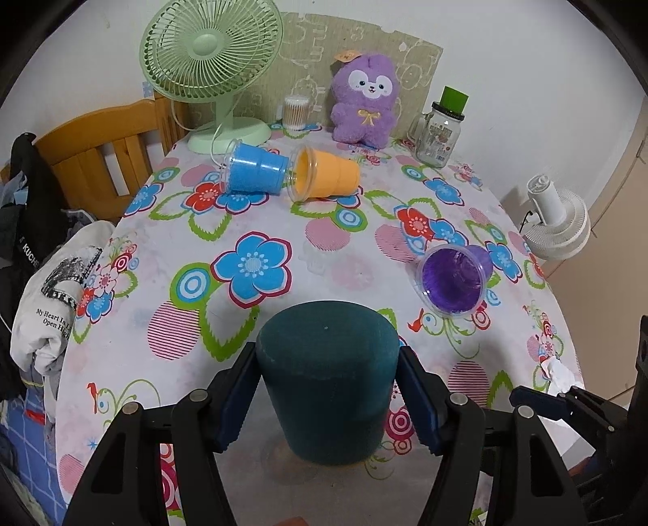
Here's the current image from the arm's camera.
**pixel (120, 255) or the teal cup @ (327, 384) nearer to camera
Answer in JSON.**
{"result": "teal cup @ (327, 384)"}

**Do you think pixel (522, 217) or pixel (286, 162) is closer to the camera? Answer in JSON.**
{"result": "pixel (286, 162)"}

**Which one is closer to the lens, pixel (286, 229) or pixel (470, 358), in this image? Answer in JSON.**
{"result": "pixel (470, 358)"}

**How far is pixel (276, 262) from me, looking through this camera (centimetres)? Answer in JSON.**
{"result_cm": 25.8}

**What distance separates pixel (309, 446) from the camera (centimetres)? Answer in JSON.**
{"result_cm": 11.5}

